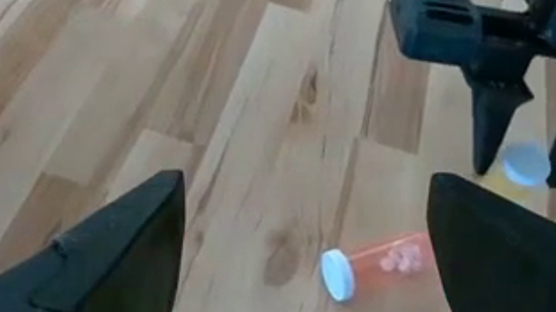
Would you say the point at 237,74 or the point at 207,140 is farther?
the point at 237,74

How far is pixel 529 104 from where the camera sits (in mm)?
427

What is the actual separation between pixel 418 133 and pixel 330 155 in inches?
2.59

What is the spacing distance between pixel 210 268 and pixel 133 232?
26.0cm

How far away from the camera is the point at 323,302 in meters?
0.331

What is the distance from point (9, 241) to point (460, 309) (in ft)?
0.955

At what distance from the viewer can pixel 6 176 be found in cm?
34.6

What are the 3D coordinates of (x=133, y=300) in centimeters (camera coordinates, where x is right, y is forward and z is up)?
(-1.9, 7.7, -1.9)

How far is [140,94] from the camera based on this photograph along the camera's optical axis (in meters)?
0.388

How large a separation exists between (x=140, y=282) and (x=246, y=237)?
0.267 metres

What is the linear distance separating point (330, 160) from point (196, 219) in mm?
95

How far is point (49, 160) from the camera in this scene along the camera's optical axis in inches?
13.94

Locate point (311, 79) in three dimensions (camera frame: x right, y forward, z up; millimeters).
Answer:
(23, 413, 55)

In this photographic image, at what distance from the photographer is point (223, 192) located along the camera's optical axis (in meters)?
0.358

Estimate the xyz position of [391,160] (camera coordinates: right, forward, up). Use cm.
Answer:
(7.5, 38.6, -0.2)

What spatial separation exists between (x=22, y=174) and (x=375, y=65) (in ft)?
0.828

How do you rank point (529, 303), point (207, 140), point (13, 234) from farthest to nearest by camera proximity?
point (207, 140)
point (13, 234)
point (529, 303)

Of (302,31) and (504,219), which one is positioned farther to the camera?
(302,31)

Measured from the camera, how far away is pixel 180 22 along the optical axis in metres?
0.427

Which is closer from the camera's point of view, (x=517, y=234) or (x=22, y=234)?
(x=517, y=234)

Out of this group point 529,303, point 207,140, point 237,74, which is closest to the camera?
point 529,303

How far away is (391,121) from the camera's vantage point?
0.403 m

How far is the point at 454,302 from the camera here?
99 millimetres
